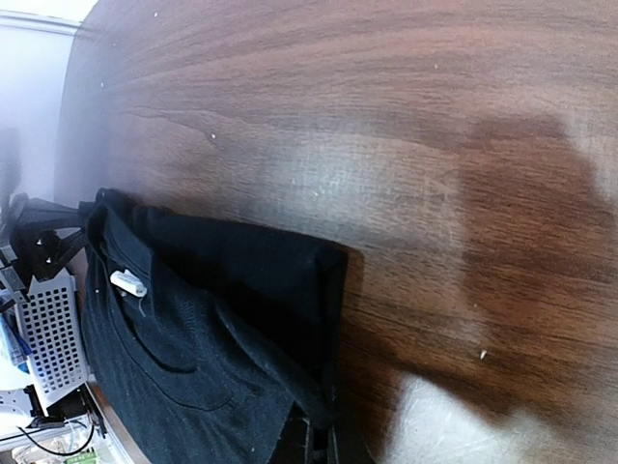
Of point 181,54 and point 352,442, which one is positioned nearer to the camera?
point 352,442

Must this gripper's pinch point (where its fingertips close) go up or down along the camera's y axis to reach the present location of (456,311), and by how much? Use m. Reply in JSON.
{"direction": "up", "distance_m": 0.030}

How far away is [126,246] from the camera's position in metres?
0.190

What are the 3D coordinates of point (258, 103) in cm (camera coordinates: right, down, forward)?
(-2.4, -5.5, 13.4)

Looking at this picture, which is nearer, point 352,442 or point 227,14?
point 352,442

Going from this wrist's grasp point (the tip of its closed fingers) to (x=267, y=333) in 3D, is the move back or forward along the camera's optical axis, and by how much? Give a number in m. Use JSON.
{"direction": "forward", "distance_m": 0.034}

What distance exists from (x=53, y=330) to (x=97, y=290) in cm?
23.1

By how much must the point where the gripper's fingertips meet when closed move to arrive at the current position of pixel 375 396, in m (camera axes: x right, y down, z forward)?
(0.021, 0.006, 0.016)

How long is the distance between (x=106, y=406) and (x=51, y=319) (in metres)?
0.164

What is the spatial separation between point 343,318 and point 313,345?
15mm

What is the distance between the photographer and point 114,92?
10.10 inches

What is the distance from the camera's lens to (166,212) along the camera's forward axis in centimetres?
18.4

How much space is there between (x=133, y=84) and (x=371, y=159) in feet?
0.743

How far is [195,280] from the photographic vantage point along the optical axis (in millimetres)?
151

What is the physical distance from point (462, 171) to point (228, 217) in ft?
0.344

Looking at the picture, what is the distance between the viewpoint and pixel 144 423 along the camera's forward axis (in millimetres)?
218

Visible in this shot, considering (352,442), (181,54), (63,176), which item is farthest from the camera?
(63,176)

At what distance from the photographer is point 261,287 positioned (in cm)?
12.7

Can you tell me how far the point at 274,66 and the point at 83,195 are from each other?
0.339 m

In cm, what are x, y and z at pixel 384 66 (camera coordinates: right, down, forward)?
(2.3, -5.4, 9.7)

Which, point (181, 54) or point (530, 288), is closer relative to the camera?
point (530, 288)

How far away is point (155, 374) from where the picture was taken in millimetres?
191

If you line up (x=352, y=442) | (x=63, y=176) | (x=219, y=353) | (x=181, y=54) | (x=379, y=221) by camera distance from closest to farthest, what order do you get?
(x=352, y=442)
(x=379, y=221)
(x=219, y=353)
(x=181, y=54)
(x=63, y=176)

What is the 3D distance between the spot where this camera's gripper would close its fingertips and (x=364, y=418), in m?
0.032

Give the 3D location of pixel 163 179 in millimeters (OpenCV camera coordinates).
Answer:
(-94, -32, 189)

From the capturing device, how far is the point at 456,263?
8.9cm

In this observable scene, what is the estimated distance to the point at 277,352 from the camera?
0.109 metres
